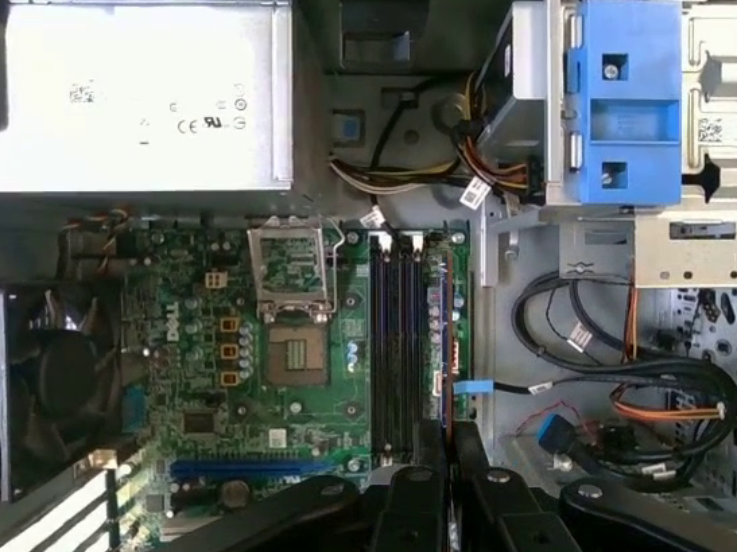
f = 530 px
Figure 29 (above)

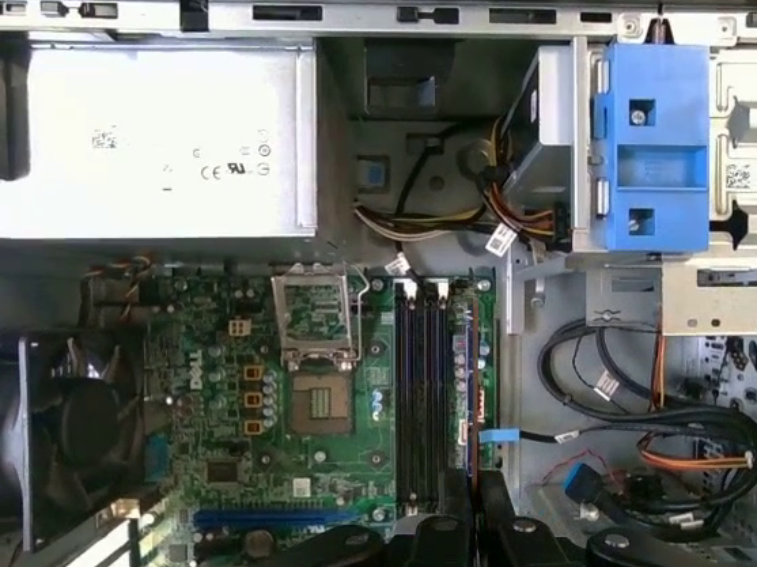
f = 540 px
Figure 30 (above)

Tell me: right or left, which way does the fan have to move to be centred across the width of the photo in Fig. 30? right
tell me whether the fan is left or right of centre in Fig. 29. left
